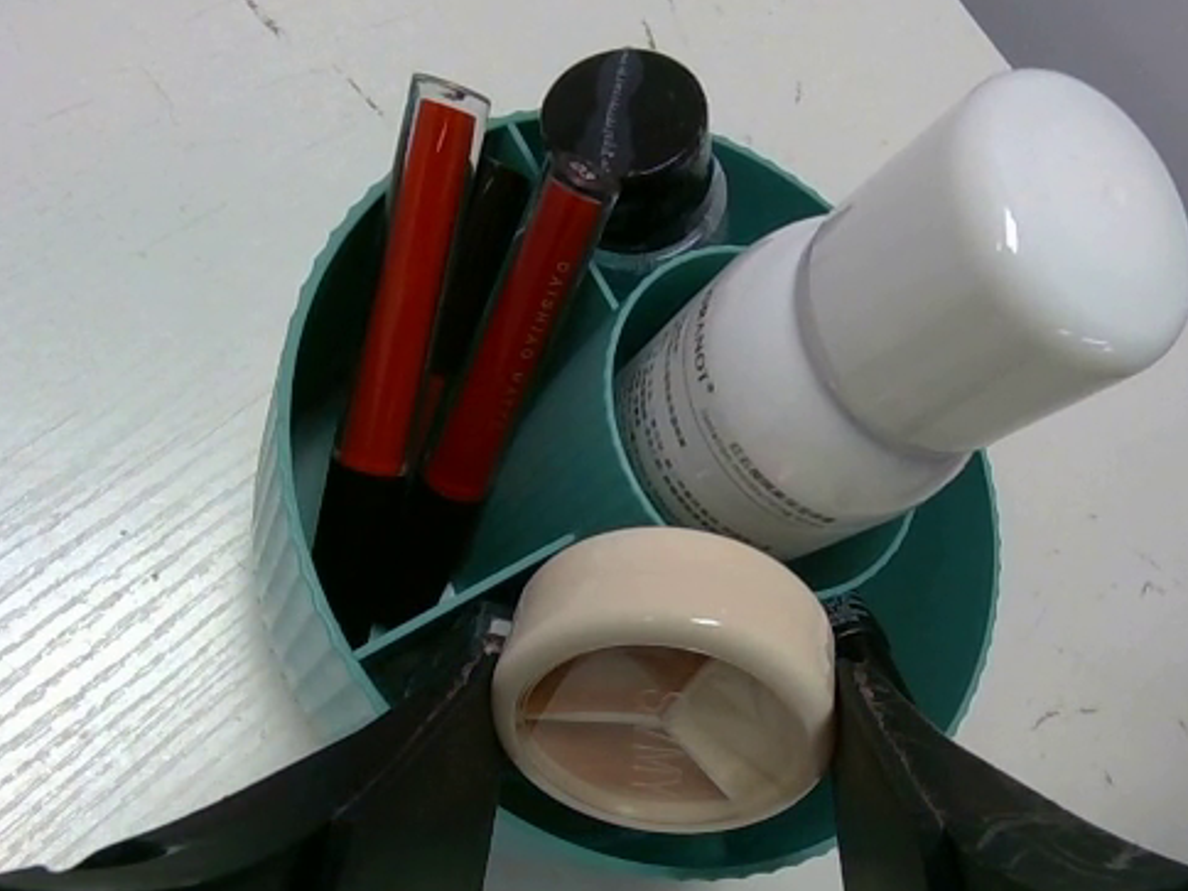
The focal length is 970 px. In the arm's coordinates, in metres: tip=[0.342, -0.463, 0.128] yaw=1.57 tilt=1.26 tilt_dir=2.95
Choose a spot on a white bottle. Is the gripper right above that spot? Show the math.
White bottle: pixel (1005, 271)
Going straight down, the gripper lands at: (666, 682)
Offset right in the image ≈ -0.002 m
Offset up in the image ≈ 0.027 m
Image right, in the arm's axes = (cos(yaw), sin(yaw)) = (cos(1.57), sin(1.57)) = (0.001, 1.000)
Image up, in the arm's axes = (-sin(yaw), cos(yaw)) = (-1.000, 0.001)
Move = offset right × image right + offset up × image up = -0.002 × (0.001, 1.000) + 0.027 × (-1.000, 0.001) = (-0.027, -0.002) m
Goal = tip + move = (0.342, -0.463) + (-0.027, -0.002) = (0.315, -0.465) m
Length of the move = √((-0.027)² + (-0.002)²) = 0.027 m
Lined up (within 0.02 m)? 0.027 ≥ 0.02, so no
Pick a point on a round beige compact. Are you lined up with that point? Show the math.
Round beige compact: pixel (661, 698)
Going straight down, the gripper lands at: (666, 682)
Offset right in the image ≈ -0.005 m
Offset up in the image ≈ -0.005 m
Image right, in the arm's axes = (cos(yaw), sin(yaw)) = (cos(1.57), sin(1.57)) = (0.001, 1.000)
Image up, in the arm's axes = (-sin(yaw), cos(yaw)) = (-1.000, 0.001)
Move = offset right × image right + offset up × image up = -0.005 × (0.001, 1.000) + (-0.005) × (-1.000, 0.001) = (0.005, -0.005) m
Goal = tip + move = (0.342, -0.463) + (0.005, -0.005) = (0.347, -0.468) m
Length of the move = √(0.005² + (-0.005)²) = 0.007 m
Lined up (within 0.02 m)? 0.007 < 0.02, so yes
